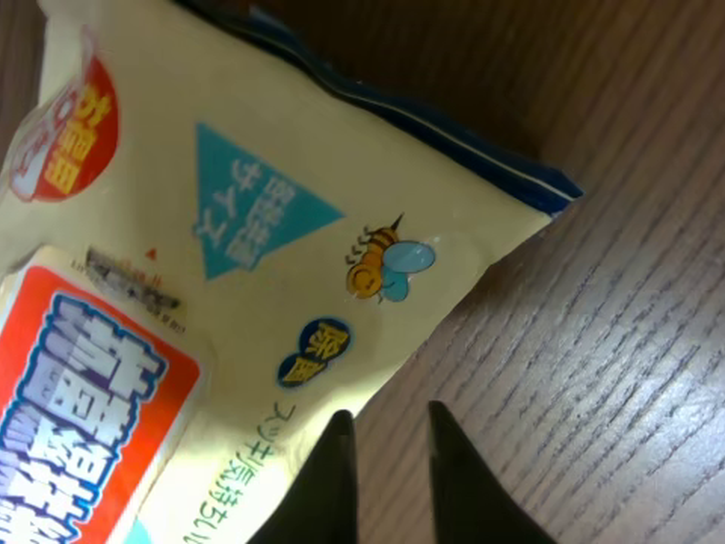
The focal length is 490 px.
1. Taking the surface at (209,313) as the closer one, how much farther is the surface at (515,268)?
25 mm
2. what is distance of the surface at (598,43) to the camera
111 mm
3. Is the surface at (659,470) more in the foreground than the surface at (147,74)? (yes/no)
no
